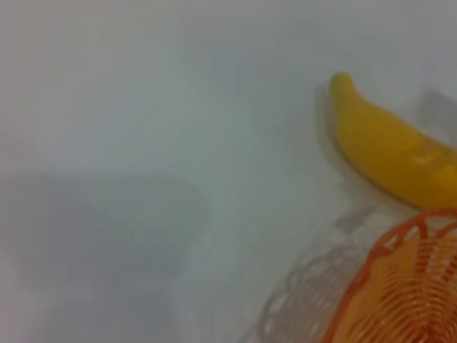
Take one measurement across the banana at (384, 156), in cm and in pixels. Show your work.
True span ~ 3.9 cm
Edges: (369, 178), (408, 123)
Span in pixels = sqrt((408 - 369)**2 + (178 - 123)**2) = 67 px
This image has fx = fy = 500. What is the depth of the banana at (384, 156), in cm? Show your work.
Depth = focal length * true span / span in pixels = 500 * 3.9 / 67 = 29.1 cm
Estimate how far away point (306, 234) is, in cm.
27.9
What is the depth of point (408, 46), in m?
0.40
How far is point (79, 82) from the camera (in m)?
0.29
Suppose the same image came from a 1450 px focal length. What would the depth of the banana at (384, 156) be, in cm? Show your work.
Depth = focal length * true span / span in pixels = 1450 * 3.9 / 67 = 84.4 cm
